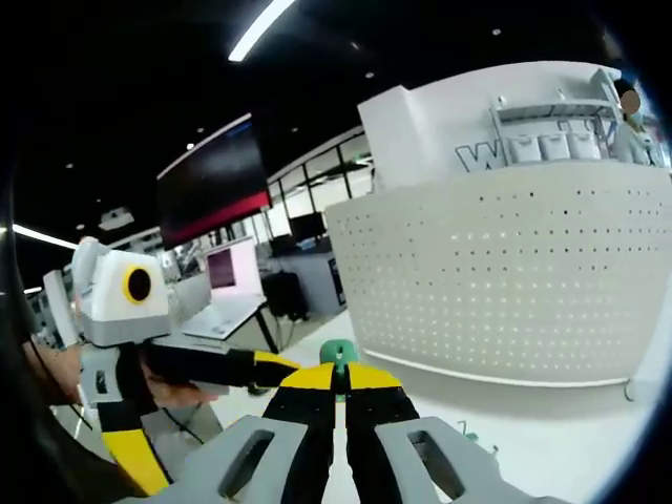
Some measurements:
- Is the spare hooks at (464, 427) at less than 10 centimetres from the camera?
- No
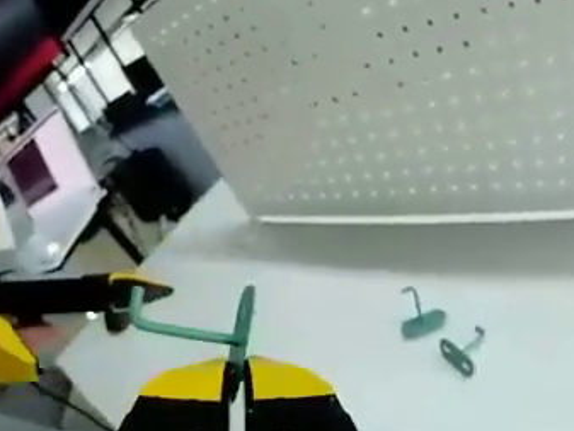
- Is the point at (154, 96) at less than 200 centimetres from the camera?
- No
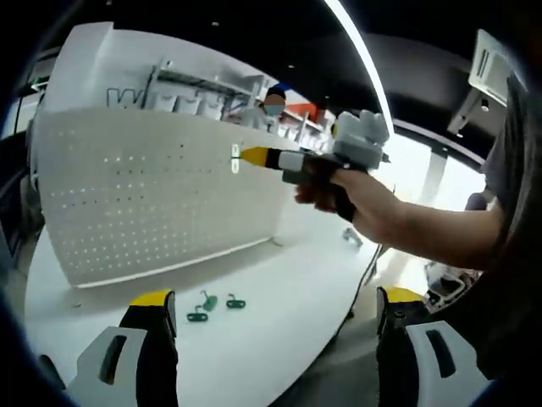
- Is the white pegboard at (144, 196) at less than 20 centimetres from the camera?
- No
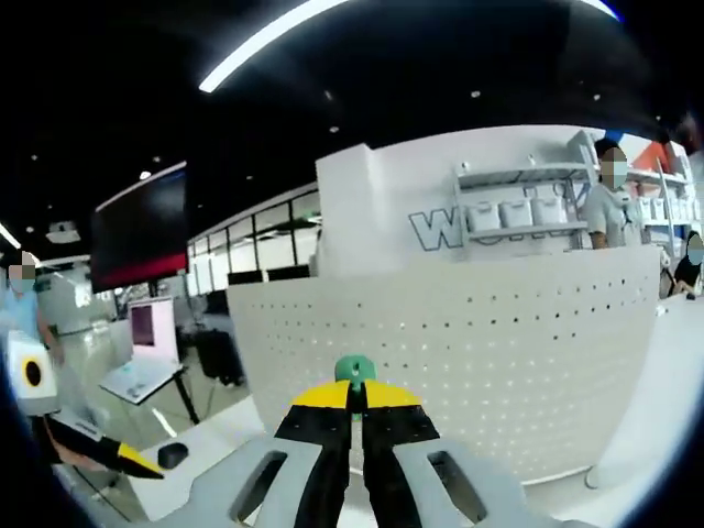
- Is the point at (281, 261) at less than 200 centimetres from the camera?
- No
